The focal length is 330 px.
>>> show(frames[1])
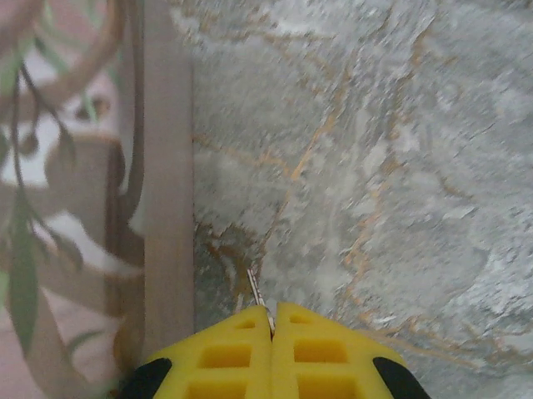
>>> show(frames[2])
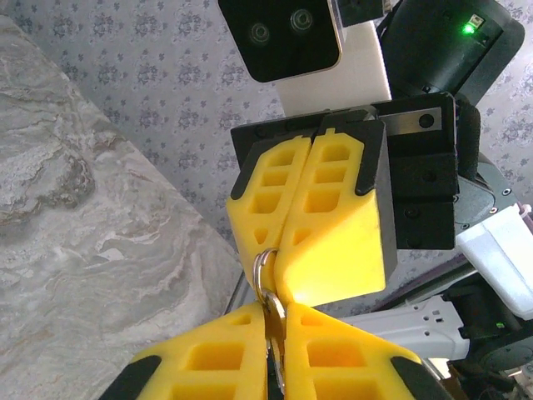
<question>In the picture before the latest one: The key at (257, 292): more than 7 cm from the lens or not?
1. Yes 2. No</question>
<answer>1</answer>
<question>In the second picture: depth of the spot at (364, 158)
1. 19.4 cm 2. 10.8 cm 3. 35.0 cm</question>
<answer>2</answer>
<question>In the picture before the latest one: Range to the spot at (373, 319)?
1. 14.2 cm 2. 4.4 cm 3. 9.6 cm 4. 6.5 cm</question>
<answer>1</answer>
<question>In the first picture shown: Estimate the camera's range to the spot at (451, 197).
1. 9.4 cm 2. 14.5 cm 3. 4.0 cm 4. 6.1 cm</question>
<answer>2</answer>
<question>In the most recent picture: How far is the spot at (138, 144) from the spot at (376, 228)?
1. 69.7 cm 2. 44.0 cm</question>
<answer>1</answer>
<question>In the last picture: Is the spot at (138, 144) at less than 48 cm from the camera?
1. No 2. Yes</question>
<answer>1</answer>
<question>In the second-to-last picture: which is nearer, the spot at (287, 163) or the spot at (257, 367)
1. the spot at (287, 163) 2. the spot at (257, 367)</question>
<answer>2</answer>
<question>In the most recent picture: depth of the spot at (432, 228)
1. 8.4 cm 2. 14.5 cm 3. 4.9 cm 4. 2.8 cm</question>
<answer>2</answer>
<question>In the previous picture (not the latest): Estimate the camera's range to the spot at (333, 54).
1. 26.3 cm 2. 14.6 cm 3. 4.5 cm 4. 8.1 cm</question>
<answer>2</answer>
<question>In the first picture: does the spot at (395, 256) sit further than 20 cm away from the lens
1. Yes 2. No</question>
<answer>2</answer>
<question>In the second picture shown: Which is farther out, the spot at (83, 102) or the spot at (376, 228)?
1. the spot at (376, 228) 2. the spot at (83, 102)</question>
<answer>2</answer>
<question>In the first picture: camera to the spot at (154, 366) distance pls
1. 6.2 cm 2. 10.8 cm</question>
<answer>1</answer>
